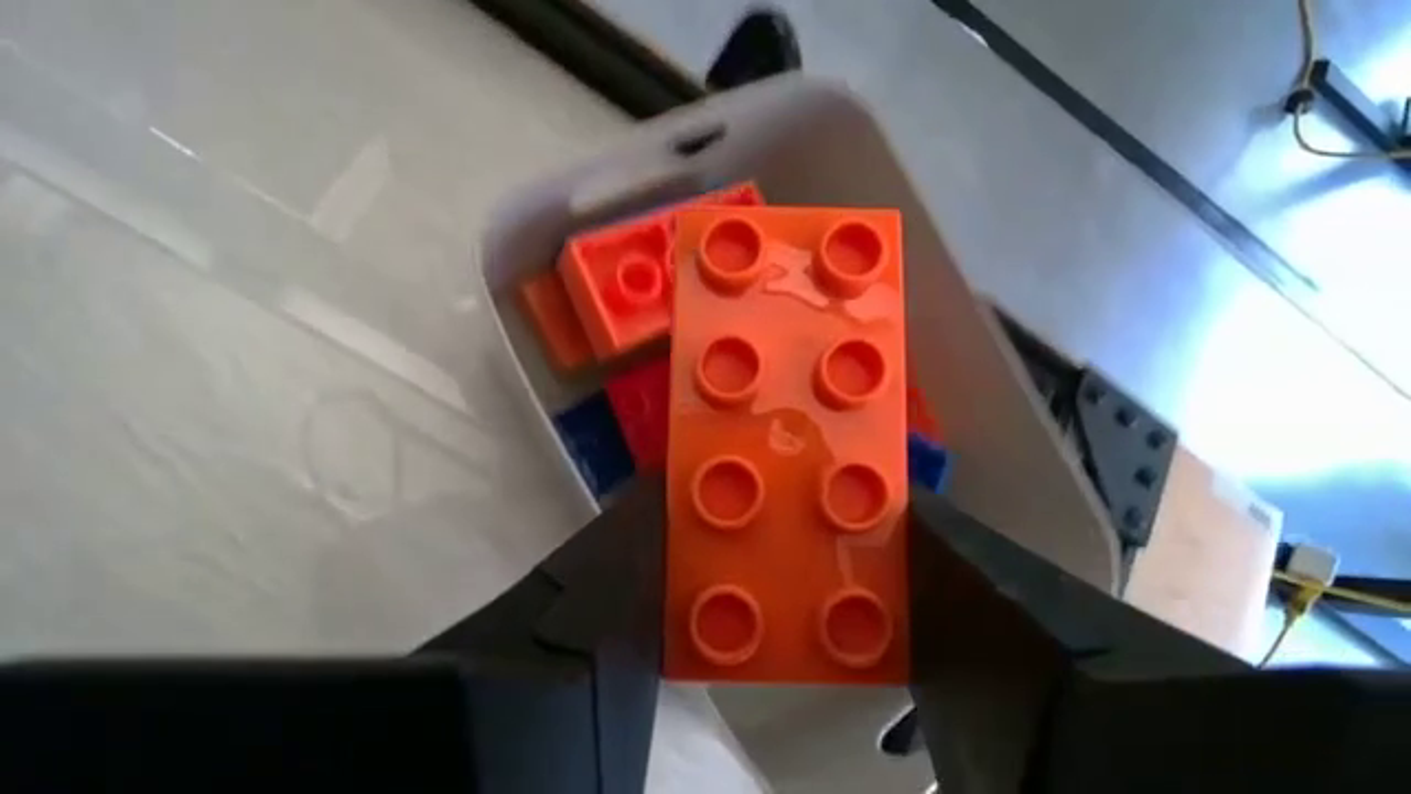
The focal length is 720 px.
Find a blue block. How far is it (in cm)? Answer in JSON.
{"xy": [585, 426], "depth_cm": 21.1}
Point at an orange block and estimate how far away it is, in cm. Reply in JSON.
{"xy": [785, 455], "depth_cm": 9.8}
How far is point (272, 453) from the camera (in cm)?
23.0
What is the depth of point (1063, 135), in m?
1.597
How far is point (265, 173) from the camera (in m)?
0.244
